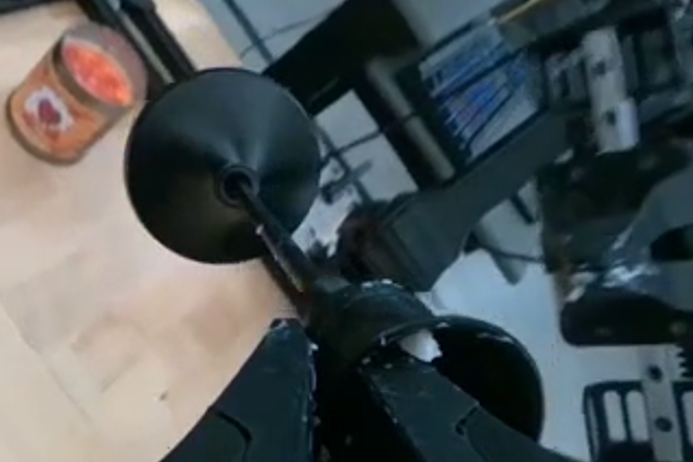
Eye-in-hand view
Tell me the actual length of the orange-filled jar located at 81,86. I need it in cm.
11.4 cm
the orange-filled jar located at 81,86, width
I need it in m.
0.066 m
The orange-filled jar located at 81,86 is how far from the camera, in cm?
50.7 cm
